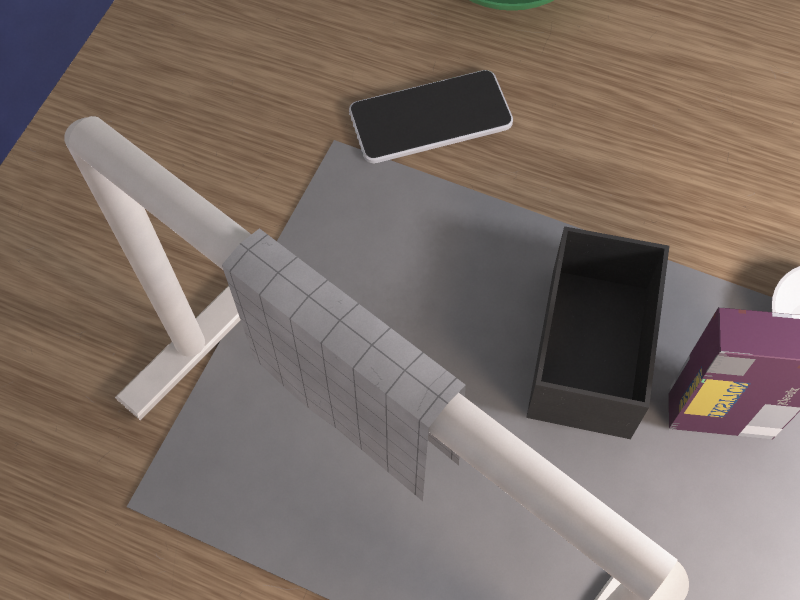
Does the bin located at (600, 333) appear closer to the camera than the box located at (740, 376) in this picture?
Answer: Nope
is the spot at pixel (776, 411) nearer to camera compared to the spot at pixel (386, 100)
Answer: Yep
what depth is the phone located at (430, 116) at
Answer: Roughly 1034 millimeters from the viewpoint.
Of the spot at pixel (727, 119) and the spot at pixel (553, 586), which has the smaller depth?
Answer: The spot at pixel (553, 586) is the nearer one.
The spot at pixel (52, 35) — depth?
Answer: Maybe 1554 millimeters.
